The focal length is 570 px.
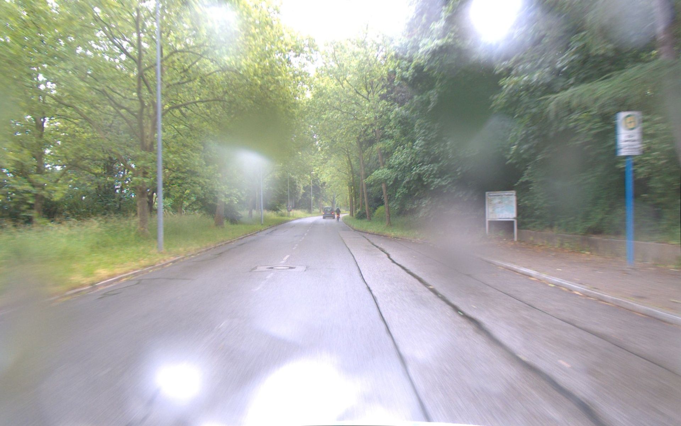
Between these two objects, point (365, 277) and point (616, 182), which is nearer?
point (365, 277)

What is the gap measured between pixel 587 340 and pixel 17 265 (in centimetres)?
1352

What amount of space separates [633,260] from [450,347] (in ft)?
25.2

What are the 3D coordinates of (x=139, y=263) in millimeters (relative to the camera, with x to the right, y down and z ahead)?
(-5608, 1391, 15523)

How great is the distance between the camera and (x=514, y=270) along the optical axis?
1423cm

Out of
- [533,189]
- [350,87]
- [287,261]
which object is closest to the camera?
[287,261]

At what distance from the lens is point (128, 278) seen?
1373 cm

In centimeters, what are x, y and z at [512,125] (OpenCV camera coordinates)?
(627, -304, 2159)

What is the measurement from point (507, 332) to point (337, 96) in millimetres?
29226

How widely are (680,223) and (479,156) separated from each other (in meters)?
10.1

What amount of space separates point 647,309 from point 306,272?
8.01 metres

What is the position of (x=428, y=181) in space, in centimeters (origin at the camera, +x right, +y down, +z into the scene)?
(363, -119, 2518)

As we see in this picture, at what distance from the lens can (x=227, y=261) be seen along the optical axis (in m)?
17.6

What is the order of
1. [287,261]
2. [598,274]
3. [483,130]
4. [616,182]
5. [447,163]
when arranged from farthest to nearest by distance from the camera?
[447,163], [483,130], [287,261], [616,182], [598,274]

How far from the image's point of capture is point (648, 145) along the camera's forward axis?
13164 millimetres

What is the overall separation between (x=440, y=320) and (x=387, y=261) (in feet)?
32.5

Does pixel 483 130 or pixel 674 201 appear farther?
pixel 483 130

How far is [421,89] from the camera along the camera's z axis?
28326 millimetres

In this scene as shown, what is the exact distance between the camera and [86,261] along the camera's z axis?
1511 centimetres

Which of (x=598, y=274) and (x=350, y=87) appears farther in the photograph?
(x=350, y=87)

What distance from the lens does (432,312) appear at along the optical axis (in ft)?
29.0

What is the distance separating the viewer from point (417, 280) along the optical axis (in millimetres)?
12798

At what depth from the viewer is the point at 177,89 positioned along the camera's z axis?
24.9 metres
